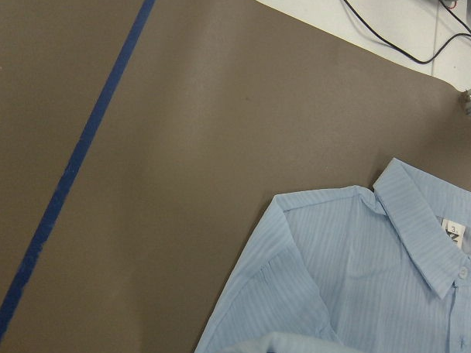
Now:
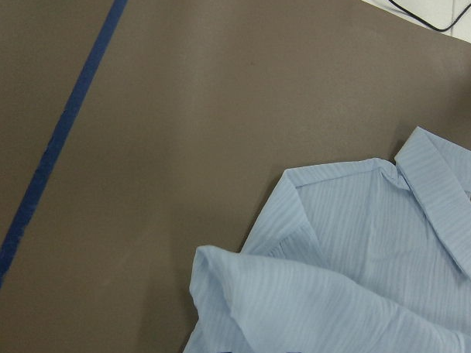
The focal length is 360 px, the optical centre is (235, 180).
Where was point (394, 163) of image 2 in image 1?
[373, 190]
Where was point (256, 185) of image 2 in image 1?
[249, 208]
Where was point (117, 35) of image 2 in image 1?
[127, 72]
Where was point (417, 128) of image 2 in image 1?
[394, 159]
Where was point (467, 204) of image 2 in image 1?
[438, 228]
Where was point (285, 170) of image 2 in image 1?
[275, 196]
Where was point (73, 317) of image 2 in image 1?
[84, 324]
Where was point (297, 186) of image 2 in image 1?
[284, 211]
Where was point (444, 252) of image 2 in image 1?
[416, 271]
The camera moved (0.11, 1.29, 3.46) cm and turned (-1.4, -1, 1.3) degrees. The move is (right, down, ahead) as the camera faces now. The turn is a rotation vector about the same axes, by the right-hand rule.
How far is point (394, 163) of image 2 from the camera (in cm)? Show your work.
In image 1: (373, 190)
Lens distortion: small
With the camera's turn undone = (373, 190) rotated by (1.4, 1, -1.3) degrees = (380, 178)
Disparity in y = 178 − 163 = 15 px
Pixels from centre = 178 − 180 = -2 px
Depth = (focal length × move down − pixels from centre × move ahead) / disparity = (360 × 1.29 − (-2) × 3.46) / 15 = (464.4 − (-6.92)) / 15 = 471.32 / 15 = 31.4 cm
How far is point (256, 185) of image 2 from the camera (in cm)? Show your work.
In image 1: (249, 208)
Lens distortion: small
With the camera's turn undone = (249, 208) rotated by (1.4, 1, -1.3) degrees = (256, 199)
Disparity in y = 199 − 185 = 14 px
Pixels from centre = 199 − 180 = 19 px
Depth = (focal length × move down − pixels from centre × move ahead) / disparity = (360 × 1.29 − 19 × 3.46) / 14 = (464.4 − 65.74) / 14 = 398.66 / 14 = 28.5 cm
